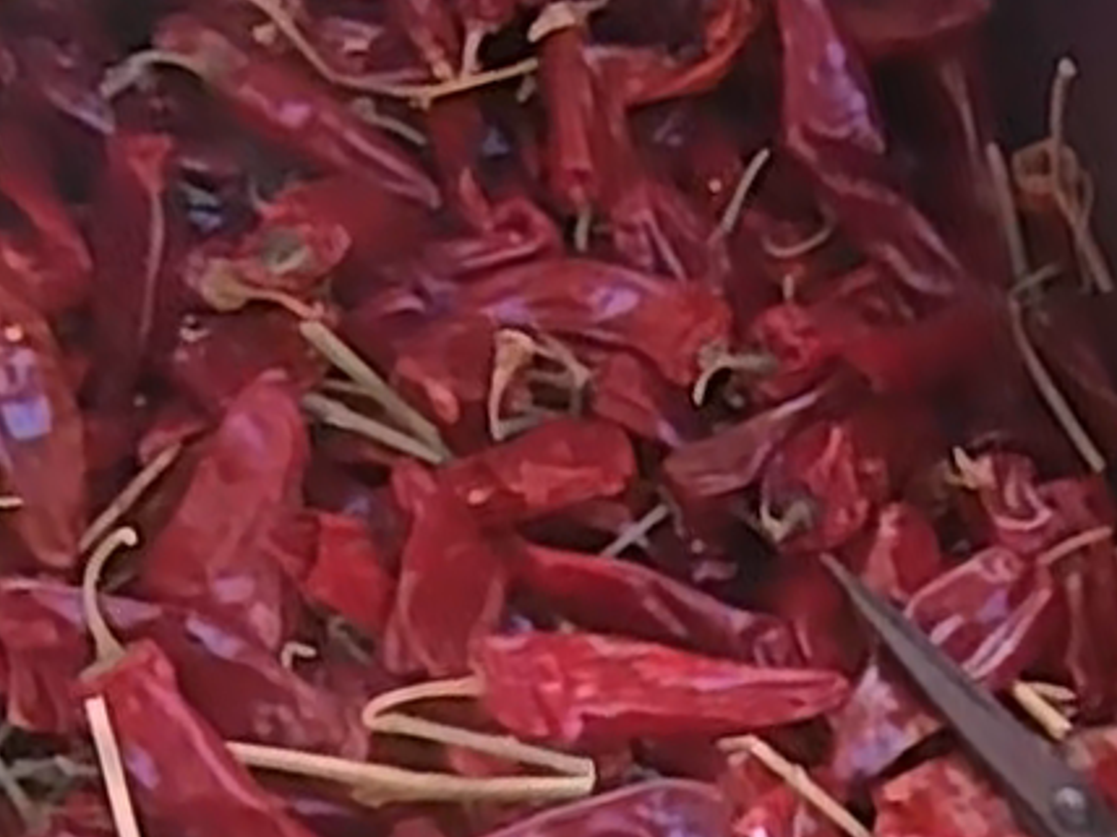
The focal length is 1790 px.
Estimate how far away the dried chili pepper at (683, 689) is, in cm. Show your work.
Endpoints: (478, 686), (849, 686)
Actual span ≈ 9.5 cm
Apparent span = 849 - 478 = 371 px
Depth = focal length × actual span / apparent span = 1790 × 9.5 / 371 = 45.8 cm
